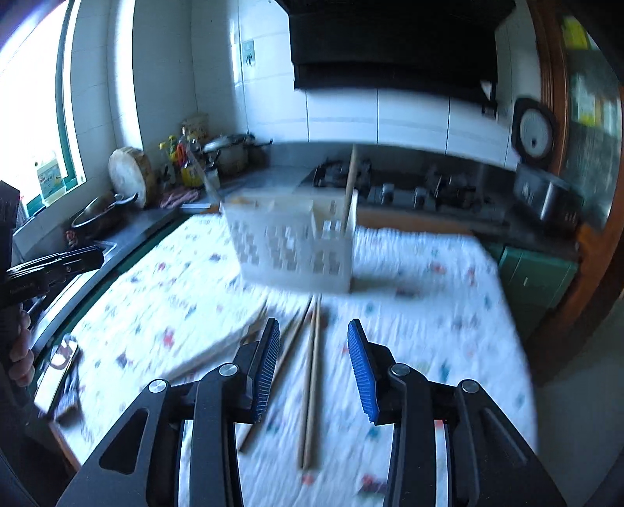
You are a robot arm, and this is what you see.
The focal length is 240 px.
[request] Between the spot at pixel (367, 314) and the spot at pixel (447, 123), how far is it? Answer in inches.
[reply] My estimate is 39.7 inches.
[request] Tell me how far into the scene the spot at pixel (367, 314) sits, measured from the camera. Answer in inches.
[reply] The depth is 13.2 inches.
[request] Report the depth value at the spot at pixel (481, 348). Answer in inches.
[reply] The spot at pixel (481, 348) sits about 10.3 inches away.
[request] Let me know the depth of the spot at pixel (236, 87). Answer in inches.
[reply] 37.6 inches.
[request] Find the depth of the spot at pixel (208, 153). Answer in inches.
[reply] Around 38.4 inches.
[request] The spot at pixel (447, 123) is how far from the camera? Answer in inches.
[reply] About 32.1 inches.
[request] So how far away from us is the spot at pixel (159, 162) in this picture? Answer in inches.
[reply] Estimated at 35.5 inches.
